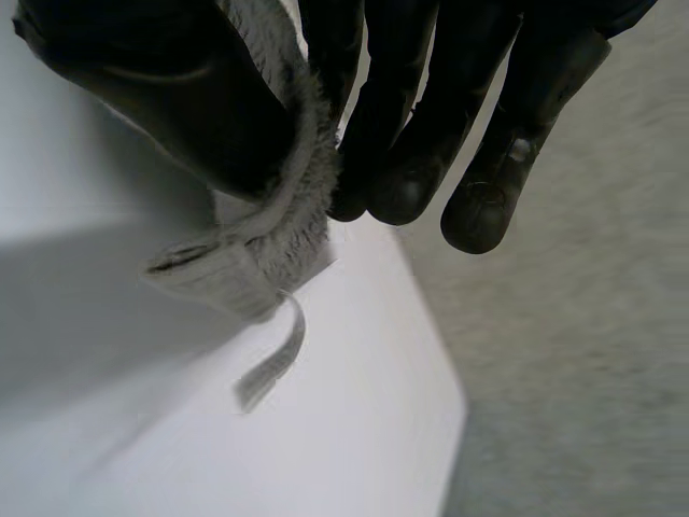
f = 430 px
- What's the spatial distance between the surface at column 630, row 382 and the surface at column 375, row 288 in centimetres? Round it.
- Roughly 41cm in a straight line.
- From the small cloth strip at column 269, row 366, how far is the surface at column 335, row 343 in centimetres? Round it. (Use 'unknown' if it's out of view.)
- I'd say 11cm.
